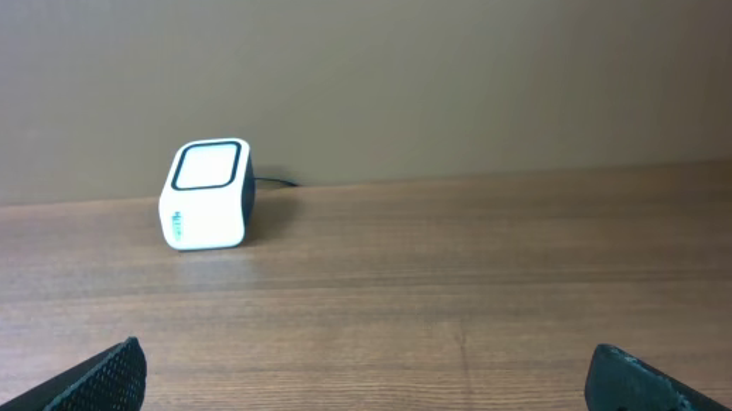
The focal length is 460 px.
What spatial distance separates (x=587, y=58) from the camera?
0.570m

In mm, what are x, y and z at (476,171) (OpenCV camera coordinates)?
(155, -48, 640)

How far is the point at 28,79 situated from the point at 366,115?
436mm

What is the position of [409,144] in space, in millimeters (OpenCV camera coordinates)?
(58, -83, 621)

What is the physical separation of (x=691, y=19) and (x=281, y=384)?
62.0cm

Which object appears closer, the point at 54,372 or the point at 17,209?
the point at 54,372

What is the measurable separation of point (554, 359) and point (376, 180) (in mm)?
366

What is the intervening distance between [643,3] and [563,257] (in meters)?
0.338

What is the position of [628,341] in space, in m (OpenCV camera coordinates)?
(0.198, 0.102, 0.346)

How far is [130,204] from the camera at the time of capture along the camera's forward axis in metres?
0.635

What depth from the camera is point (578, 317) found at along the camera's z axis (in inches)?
14.68

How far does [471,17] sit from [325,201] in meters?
0.290

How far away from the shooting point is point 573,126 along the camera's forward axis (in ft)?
2.003

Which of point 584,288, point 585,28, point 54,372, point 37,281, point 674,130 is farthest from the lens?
point 674,130

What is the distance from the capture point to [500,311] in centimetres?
38.6

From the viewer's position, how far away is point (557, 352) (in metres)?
0.340

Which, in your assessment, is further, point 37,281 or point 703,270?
point 37,281

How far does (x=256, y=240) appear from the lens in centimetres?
52.0

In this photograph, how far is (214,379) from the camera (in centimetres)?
33.9

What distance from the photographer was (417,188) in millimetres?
617

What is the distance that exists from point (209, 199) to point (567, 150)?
1.538 feet

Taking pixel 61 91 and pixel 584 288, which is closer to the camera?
pixel 584 288

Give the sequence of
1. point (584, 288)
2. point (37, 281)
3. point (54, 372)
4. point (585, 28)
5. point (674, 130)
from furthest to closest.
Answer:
point (674, 130), point (585, 28), point (37, 281), point (584, 288), point (54, 372)
